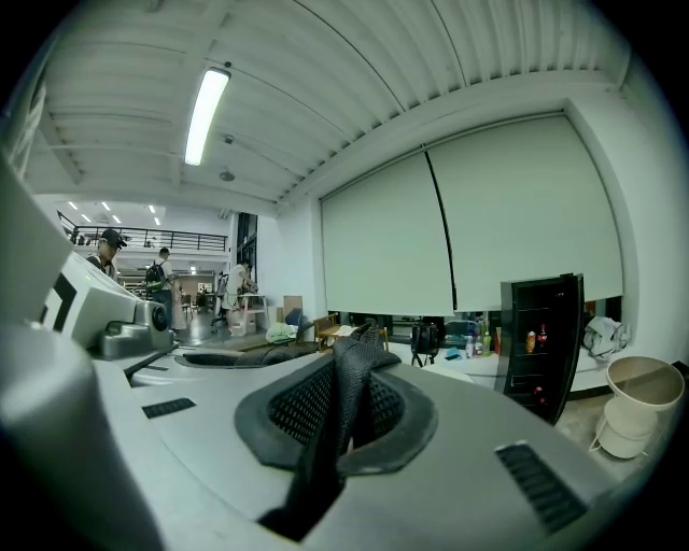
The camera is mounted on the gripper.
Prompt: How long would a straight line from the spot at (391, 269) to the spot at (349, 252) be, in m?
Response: 0.62 m.

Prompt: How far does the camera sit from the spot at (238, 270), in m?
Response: 2.70 m.

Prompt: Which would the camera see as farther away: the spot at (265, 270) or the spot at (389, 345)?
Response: The spot at (265, 270).

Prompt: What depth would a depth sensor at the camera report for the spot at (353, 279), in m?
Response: 2.02 m.

